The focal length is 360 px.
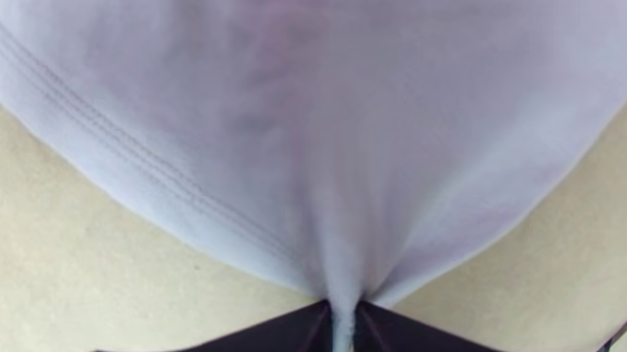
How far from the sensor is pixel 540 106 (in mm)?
96

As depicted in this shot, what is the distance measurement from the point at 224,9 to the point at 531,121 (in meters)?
0.096

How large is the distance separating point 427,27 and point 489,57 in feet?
0.072

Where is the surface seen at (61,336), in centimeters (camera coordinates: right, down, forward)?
(-10.0, 5.8, 10.0)

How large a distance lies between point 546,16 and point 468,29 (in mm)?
31

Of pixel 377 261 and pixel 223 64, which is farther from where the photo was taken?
pixel 377 261

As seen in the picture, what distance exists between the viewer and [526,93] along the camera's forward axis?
0.310ft

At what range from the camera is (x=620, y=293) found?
0.498 feet

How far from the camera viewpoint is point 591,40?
3.46 inches

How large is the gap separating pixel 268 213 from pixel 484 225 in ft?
0.231

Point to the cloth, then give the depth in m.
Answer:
[336,119], 0.091 m

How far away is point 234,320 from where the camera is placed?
0.107 m

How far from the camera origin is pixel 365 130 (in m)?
0.093

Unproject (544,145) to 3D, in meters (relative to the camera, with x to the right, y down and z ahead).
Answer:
(0.078, -0.012, 0.101)

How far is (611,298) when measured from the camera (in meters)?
0.151

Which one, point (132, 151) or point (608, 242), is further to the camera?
point (608, 242)

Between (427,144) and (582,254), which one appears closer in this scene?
(427,144)

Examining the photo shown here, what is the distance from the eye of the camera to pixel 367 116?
9.3 centimetres
